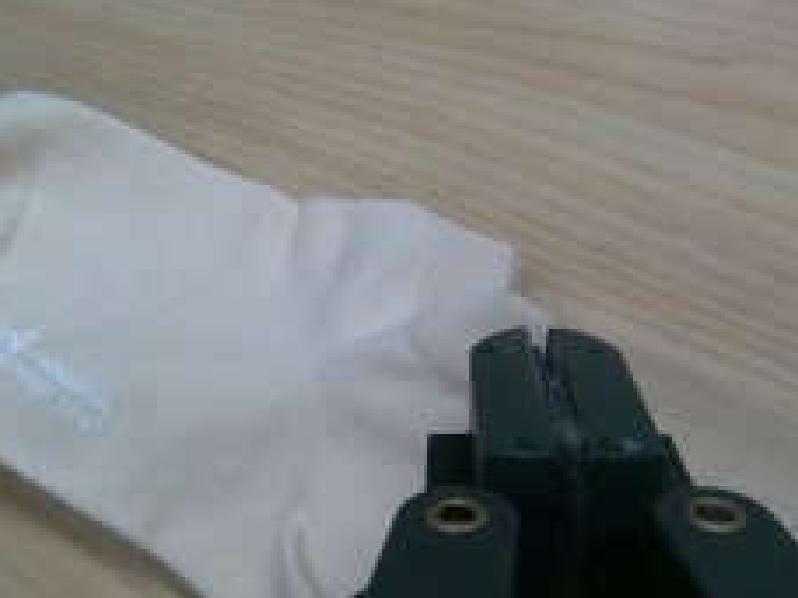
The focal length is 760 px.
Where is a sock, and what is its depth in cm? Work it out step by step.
Location: (183, 337)
Edge pixels: (43, 488), (241, 179)
Size in pixels = sqrt((241 - 43)^2 + (488 - 179)^2) = 367 px
True size ≈ 8.5 cm
Depth = focal length * true size / size in pixels = 760 * 8.5 / 367 = 17.6 cm
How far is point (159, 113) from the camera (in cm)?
22.8
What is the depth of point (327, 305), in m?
0.163
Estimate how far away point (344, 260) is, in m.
0.168
